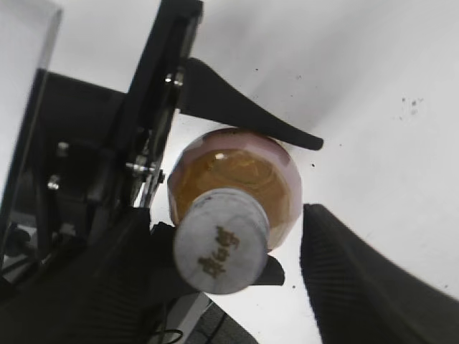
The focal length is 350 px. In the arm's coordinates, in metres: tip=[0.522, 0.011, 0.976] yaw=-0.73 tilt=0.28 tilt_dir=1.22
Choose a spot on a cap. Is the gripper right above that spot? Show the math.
Cap: pixel (220, 249)
Going straight down, the gripper lands at: (228, 232)
Gap right in the image ≈ -0.001 m
Gap up in the image ≈ 0.001 m
Image right, in the arm's axes = (cos(yaw), sin(yaw)) = (cos(-0.73), sin(-0.73)) = (0.745, -0.667)
Image up, in the arm's axes = (-sin(yaw), cos(yaw)) = (0.667, 0.745)
Move = gap right * image right + gap up * image up = -0.001 * (0.745, -0.667) + 0.001 * (0.667, 0.745) = (0.000, 0.001) m
Target = tip + move = (0.522, 0.011) + (0.000, 0.001) = (0.522, 0.012) m
Length of the move = sqrt(0.000^2 + 0.001^2) = 0.001 m
Lined up (within 0.02 m)? 0.001 < 0.02, so yes
